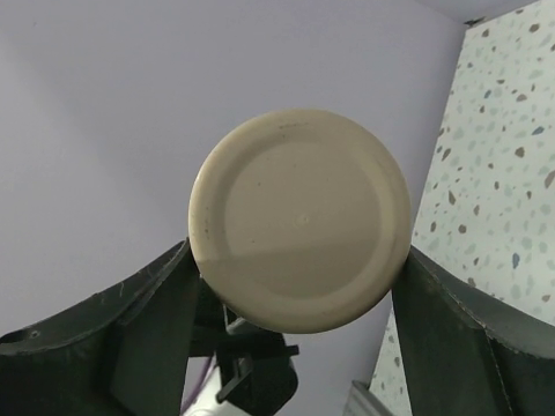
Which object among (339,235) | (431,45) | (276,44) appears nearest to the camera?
(339,235)

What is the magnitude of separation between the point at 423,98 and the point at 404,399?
545 mm

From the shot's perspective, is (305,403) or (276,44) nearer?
(276,44)

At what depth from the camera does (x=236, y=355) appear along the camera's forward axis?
0.432 m

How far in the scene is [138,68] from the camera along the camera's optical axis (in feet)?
2.344

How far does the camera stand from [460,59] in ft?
2.719

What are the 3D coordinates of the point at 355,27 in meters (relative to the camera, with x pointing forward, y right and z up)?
(0.808, 0.142, 0.328)

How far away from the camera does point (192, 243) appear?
0.120m

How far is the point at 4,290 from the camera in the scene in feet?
2.267

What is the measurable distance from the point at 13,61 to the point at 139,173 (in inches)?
9.31

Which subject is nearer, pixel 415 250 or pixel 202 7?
pixel 415 250

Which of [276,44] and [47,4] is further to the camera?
[276,44]

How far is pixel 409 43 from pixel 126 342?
34.29 inches

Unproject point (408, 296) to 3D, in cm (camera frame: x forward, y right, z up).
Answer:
(12.0, 3.5, -2.4)

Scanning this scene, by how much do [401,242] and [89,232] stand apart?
2.233 ft

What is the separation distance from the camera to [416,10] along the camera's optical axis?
0.839 meters

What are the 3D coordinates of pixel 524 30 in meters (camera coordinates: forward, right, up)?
(0.687, 0.390, 0.280)

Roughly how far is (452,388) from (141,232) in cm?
70.0

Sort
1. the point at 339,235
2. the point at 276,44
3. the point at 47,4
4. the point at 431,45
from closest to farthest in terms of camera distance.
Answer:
the point at 339,235 → the point at 47,4 → the point at 276,44 → the point at 431,45

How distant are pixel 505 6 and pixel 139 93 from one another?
622 mm

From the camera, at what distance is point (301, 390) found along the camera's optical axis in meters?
0.862

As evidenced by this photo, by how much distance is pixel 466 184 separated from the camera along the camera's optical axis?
28.66 inches

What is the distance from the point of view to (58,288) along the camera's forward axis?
2.336ft
